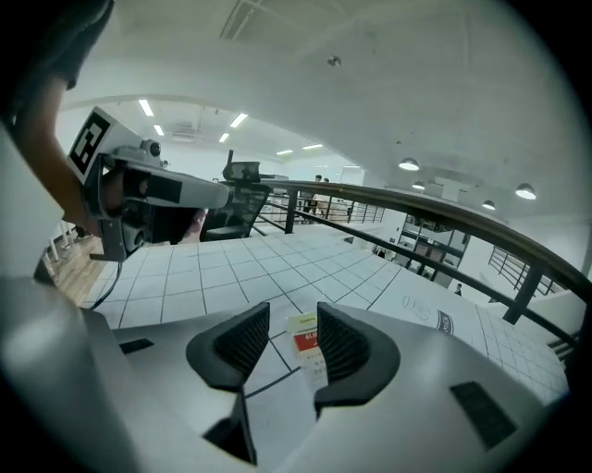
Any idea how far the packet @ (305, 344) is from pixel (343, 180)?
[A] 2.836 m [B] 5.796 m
[B]
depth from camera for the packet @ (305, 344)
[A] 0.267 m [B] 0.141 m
[B]
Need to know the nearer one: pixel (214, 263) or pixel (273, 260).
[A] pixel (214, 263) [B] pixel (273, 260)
[A]
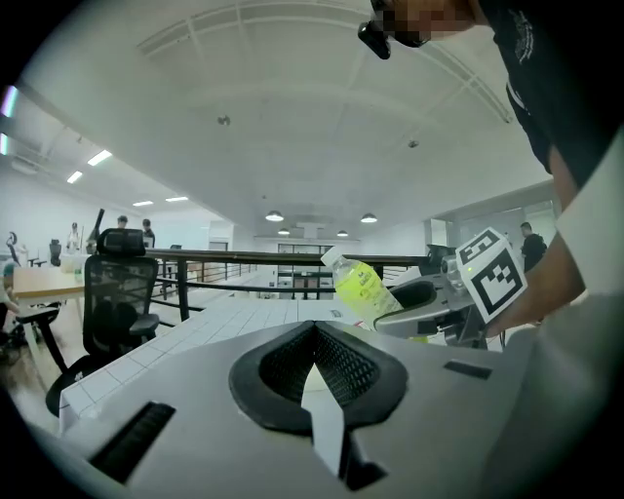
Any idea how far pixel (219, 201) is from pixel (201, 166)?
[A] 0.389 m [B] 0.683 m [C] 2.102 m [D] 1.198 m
[D]
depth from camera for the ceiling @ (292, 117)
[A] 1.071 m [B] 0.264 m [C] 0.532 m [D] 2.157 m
[D]
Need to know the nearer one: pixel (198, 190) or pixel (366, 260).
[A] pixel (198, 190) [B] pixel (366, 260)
[B]
